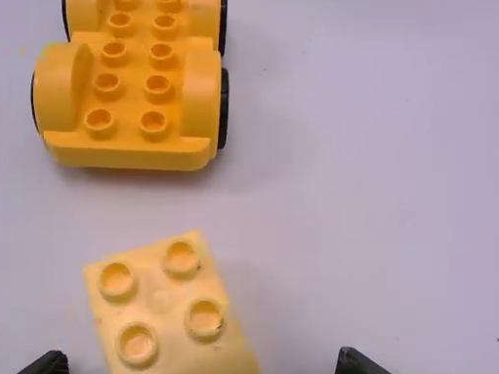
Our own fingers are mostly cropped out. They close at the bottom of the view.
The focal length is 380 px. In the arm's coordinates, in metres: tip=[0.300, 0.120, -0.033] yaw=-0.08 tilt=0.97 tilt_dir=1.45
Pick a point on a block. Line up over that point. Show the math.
Block: pixel (160, 303)
Where the gripper would land: (201, 371)
Error right in the image ≈ -0.010 m
Error up in the image ≈ 0.013 m
Image right, in the arm's axes = (cos(yaw), sin(yaw)) = (cos(-0.08), sin(-0.08)) = (0.997, -0.080)
Image up, in the arm's axes = (-sin(yaw), cos(yaw)) = (0.080, 0.997)
Move = error right × image right + error up × image up = -0.010 × (0.997, -0.080) + 0.013 × (0.080, 0.997) = (-0.009, 0.014) m
Goal = tip + move = (0.300, 0.120) + (-0.009, 0.014) = (0.291, 0.134) m
Distance to move = √((-0.009)² + 0.014²) = 0.017 m
Lined up already (within 0.02 m)? 0.017 < 0.02, so yes
